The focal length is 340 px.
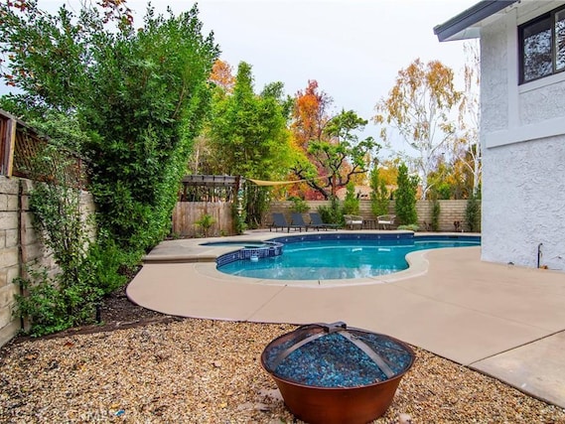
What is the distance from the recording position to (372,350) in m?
1.79

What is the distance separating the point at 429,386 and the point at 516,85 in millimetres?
5751

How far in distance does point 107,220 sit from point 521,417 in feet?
17.8

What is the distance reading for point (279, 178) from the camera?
688 inches

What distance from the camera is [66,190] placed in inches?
130

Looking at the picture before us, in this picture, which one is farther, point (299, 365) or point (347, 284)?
point (347, 284)

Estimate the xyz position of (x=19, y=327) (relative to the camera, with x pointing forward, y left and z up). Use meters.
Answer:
(3.01, 2.34, -1.03)

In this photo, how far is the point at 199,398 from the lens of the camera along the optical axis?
77.4 inches

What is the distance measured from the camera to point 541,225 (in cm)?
546

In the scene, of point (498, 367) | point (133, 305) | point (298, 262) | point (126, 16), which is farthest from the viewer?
point (298, 262)

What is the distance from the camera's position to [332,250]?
10523mm

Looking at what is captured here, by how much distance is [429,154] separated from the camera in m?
20.4

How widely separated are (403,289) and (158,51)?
15.8ft

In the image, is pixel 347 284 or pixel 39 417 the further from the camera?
pixel 347 284

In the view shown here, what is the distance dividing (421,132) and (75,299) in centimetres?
2063

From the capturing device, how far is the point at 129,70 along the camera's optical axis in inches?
192

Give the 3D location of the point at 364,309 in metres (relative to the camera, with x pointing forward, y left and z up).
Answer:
(3.46, -0.85, -1.01)

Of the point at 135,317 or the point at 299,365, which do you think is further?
the point at 135,317

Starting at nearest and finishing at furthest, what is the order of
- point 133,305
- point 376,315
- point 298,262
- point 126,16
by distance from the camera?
point 376,315 → point 133,305 → point 126,16 → point 298,262

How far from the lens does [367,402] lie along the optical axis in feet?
5.25

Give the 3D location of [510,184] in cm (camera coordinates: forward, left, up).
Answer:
(590, -405, 49)

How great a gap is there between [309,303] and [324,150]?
48.2 feet

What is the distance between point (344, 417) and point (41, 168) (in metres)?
3.31
